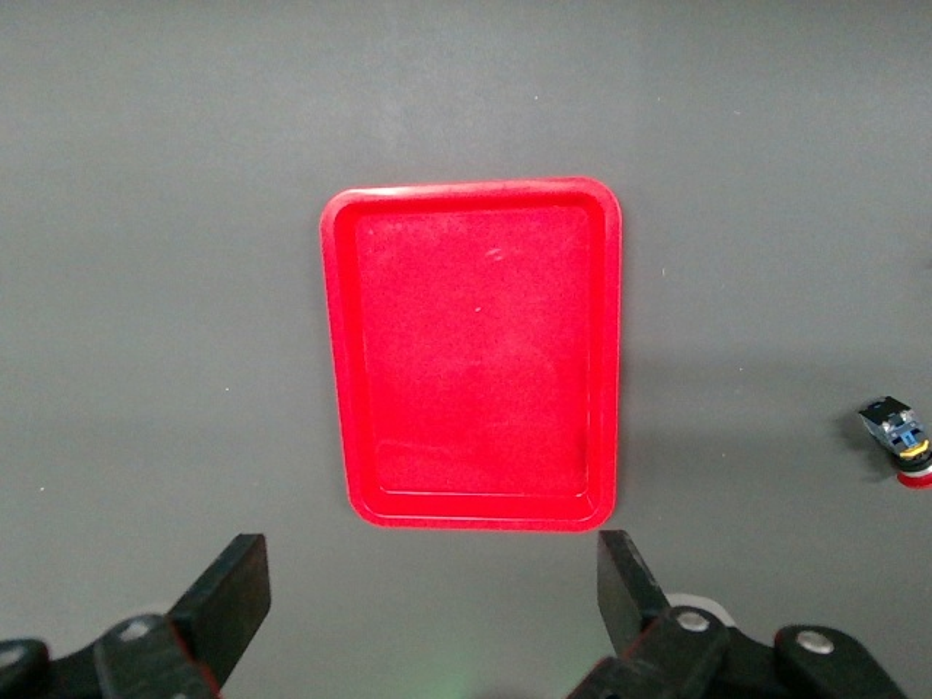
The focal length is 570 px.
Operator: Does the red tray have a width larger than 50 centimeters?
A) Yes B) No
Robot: B
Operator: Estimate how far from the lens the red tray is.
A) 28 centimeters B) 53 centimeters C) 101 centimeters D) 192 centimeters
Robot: B
